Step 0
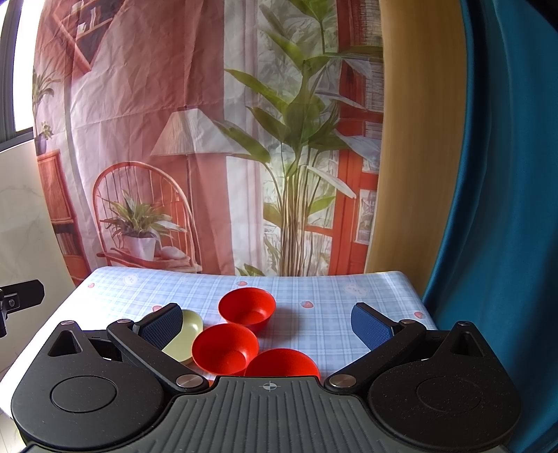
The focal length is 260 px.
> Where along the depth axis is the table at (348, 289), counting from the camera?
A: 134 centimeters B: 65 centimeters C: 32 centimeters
B
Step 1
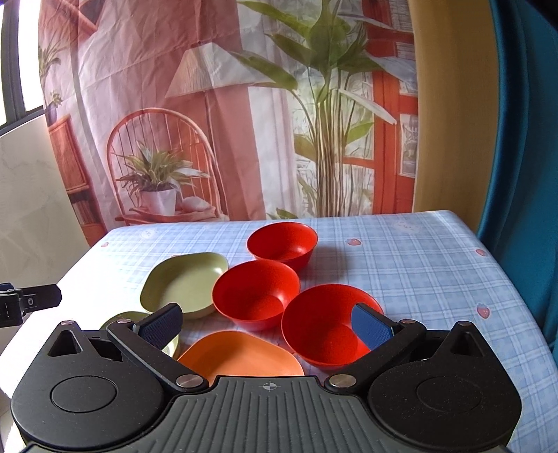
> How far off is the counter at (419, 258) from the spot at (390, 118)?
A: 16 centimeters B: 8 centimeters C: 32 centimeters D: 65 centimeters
C
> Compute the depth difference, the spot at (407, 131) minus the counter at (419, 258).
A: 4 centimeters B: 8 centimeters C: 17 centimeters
B
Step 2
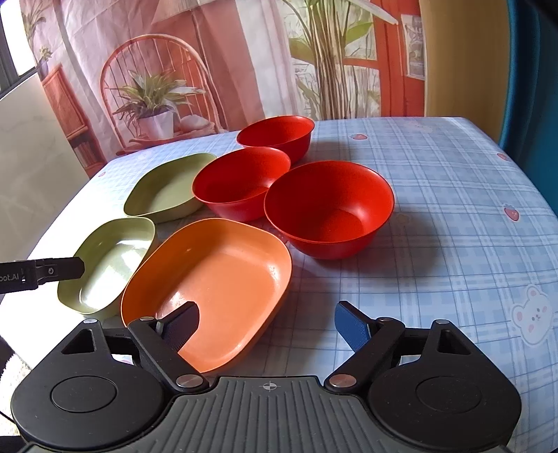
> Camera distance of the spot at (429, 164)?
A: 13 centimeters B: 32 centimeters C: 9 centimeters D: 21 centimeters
B
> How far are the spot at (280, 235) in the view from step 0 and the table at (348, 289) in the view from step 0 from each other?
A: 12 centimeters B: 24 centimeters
B
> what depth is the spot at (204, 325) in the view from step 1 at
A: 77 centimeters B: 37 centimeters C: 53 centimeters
B
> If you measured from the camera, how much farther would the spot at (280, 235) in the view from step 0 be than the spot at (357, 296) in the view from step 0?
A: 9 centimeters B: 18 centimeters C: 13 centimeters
C
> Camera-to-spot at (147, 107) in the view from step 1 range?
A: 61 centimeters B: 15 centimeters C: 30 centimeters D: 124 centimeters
A
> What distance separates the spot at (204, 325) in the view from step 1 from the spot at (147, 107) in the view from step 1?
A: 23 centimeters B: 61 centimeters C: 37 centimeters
B
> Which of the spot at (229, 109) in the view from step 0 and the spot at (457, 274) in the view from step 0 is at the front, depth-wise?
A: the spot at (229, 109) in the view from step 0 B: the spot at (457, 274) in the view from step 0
B
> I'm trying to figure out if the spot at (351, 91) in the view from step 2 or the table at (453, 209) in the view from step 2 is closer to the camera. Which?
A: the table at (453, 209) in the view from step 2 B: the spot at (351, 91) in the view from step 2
A
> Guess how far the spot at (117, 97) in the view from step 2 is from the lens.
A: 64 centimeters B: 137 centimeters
A
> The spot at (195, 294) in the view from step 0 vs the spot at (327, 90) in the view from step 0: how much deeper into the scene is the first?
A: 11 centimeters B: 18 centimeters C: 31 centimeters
A
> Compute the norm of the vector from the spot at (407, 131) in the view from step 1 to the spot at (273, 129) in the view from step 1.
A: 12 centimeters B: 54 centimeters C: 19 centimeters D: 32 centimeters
D
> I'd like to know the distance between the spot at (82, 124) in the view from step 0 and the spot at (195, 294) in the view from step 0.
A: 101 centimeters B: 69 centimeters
B
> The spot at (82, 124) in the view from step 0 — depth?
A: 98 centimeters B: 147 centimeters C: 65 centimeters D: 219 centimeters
C
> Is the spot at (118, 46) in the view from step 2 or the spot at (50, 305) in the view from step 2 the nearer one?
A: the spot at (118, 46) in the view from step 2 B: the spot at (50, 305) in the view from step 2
B
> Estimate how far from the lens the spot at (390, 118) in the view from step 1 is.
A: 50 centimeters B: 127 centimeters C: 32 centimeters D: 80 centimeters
A
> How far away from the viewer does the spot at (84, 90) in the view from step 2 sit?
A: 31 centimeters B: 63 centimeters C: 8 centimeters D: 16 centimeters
B
